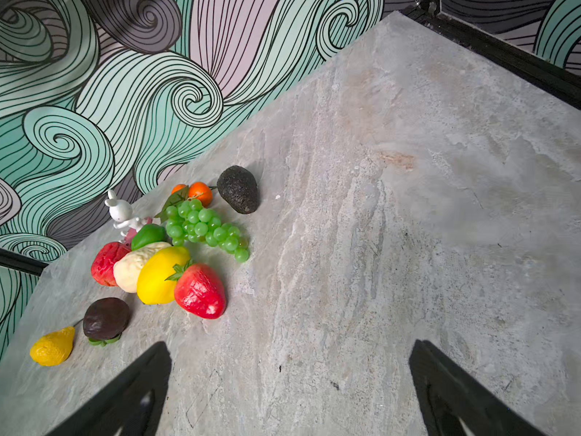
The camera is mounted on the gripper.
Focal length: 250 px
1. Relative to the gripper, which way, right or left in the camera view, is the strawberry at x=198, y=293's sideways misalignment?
Left
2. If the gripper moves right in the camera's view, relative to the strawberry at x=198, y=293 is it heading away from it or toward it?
Away from it
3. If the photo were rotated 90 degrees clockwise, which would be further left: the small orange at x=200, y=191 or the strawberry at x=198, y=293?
The strawberry
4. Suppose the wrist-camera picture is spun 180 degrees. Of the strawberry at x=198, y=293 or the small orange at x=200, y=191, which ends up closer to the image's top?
The strawberry
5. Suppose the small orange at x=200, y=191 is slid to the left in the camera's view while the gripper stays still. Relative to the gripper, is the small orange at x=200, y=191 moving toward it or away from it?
Away from it
